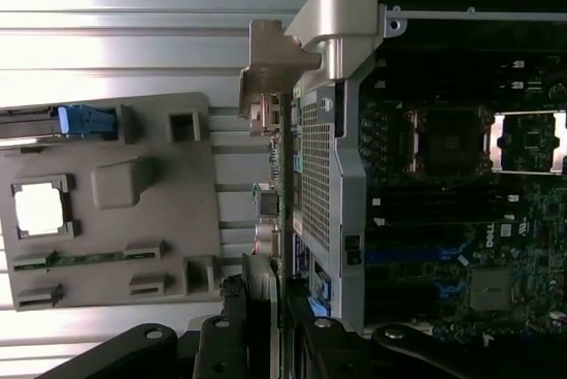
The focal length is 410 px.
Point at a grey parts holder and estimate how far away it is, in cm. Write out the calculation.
Position in the image: (110, 222)
Endpoints: (0, 212), (215, 195)
Span in pixels = sqrt((215 - 0)**2 + (212 - 195)**2) = 216 px
Real span ~ 21.6 cm
Distance from the camera = focal length * real span / span in pixels = 410 * 21.6 / 216 = 41.0 cm
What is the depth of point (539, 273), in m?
0.443
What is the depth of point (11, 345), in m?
0.428
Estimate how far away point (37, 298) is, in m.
0.395
